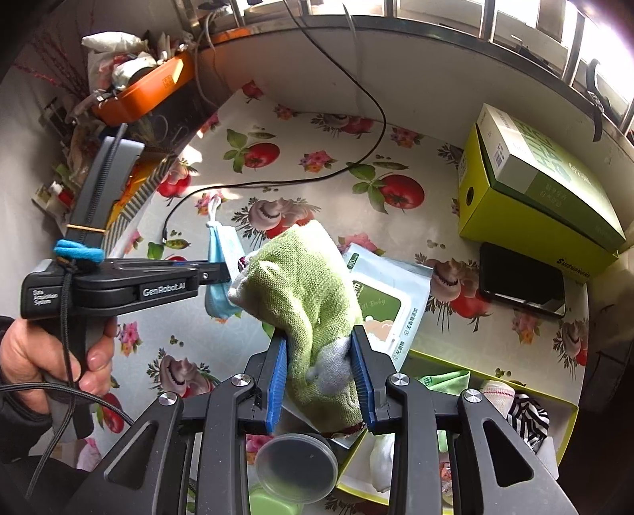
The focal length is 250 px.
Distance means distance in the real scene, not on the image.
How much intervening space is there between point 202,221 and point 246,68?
1.103ft

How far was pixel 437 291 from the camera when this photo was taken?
259mm

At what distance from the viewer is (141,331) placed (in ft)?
0.916

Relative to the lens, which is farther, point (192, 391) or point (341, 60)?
point (341, 60)

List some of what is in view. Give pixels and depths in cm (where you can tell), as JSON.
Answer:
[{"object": "shallow yellow-rimmed box", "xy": [517, 401]}, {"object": "green sock", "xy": [302, 286], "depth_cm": 10.9}, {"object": "black phone", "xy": [521, 282], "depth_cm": 23.6}, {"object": "green-yellow box", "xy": [529, 190]}, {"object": "round lid", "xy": [296, 465], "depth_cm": 14.7}]

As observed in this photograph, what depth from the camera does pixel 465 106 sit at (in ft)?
0.915

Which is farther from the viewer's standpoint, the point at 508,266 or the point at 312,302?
the point at 508,266

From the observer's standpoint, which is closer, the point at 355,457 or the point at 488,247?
the point at 355,457

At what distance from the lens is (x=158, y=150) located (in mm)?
462

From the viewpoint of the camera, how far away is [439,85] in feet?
0.903

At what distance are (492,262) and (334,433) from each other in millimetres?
277

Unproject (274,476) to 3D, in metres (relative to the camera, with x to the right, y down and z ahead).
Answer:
(-0.036, 0.183, 0.142)

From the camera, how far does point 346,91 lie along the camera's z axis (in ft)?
1.203

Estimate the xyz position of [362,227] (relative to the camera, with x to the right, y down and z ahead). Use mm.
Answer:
(59, -39, 309)

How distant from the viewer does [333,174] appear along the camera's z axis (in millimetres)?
358

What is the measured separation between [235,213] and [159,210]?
0.514 feet

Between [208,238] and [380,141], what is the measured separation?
1.072ft

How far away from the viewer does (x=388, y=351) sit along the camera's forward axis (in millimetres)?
177
